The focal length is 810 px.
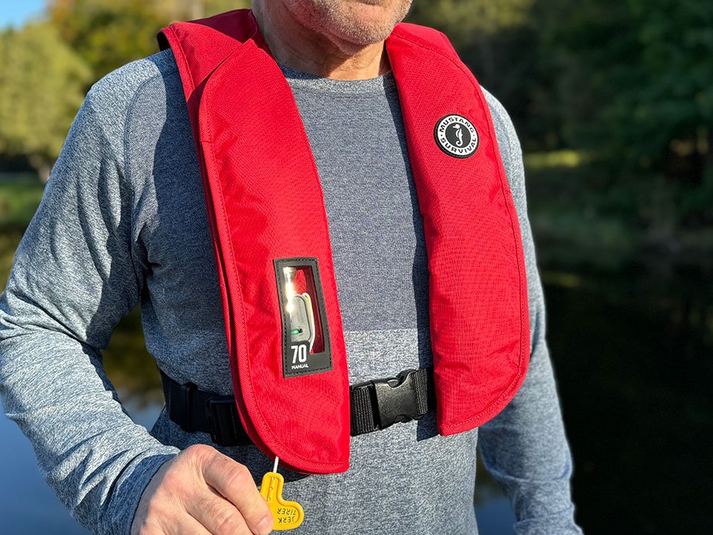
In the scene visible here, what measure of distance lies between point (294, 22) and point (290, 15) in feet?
0.04

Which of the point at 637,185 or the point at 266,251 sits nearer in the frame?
the point at 266,251

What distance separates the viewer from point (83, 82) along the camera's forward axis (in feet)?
104

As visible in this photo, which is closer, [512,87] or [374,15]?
[374,15]

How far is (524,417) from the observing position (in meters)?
1.46

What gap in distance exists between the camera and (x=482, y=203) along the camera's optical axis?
1281 millimetres

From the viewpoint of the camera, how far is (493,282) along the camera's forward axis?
1.27 meters

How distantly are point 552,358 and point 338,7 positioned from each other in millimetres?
8228

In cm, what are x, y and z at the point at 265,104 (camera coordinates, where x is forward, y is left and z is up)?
(117, 13, 24)

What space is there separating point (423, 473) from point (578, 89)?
18.9m

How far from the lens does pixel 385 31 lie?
1.17m

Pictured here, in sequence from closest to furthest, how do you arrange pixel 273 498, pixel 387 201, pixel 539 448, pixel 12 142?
pixel 273 498
pixel 387 201
pixel 539 448
pixel 12 142

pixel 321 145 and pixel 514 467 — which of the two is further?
pixel 514 467

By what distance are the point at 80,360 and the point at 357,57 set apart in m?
0.61

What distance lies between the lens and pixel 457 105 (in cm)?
133

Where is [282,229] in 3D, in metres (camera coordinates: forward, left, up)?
(1.09, 0.10, 0.05)

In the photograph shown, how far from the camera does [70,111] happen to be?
32.4 meters

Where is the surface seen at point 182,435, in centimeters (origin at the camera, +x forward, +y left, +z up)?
(121, 26, -25)

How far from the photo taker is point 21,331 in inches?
43.9

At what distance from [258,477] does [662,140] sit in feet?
47.5

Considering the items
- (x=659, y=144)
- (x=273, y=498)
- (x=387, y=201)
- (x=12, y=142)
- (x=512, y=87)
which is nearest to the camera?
(x=273, y=498)

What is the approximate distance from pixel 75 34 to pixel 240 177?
3669cm

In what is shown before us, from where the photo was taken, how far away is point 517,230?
4.32ft
